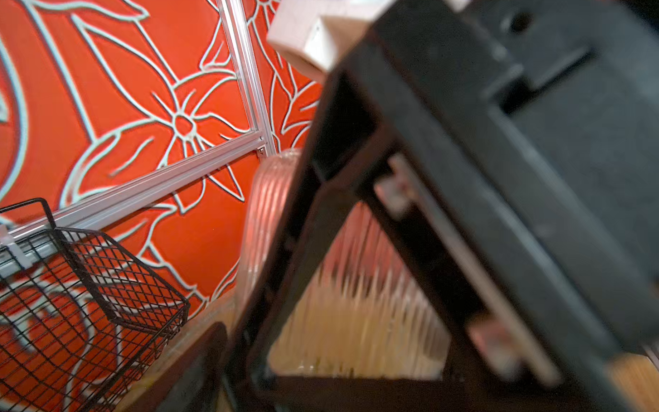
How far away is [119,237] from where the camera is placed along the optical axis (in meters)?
0.319

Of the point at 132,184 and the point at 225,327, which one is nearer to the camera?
the point at 225,327

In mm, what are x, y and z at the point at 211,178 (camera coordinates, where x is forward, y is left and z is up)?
(451, 221, 49)

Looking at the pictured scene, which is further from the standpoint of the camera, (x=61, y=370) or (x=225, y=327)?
(x=61, y=370)

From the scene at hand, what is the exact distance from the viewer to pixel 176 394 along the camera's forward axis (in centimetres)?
6.9

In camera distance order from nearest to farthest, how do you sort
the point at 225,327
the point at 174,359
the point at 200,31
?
the point at 225,327, the point at 174,359, the point at 200,31

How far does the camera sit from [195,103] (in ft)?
1.372

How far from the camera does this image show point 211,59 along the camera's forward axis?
444 mm

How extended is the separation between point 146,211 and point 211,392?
34.8 centimetres

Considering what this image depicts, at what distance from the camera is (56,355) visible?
0.268 m

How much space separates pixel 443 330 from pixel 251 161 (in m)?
0.536

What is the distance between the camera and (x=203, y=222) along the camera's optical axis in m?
0.441

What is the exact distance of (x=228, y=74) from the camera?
1.595ft

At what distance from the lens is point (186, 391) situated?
73 millimetres

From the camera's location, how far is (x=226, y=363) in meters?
0.076

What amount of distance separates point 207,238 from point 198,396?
0.417 metres

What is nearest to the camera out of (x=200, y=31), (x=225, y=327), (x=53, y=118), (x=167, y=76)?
(x=225, y=327)

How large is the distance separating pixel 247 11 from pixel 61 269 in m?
0.503

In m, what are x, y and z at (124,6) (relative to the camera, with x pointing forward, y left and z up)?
(0.312, 0.271, 0.247)

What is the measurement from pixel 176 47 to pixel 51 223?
29.2 cm

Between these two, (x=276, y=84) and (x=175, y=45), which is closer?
(x=175, y=45)

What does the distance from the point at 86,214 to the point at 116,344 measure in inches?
6.37

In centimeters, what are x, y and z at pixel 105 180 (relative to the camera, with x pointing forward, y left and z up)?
(30.4, 28.3, 3.1)
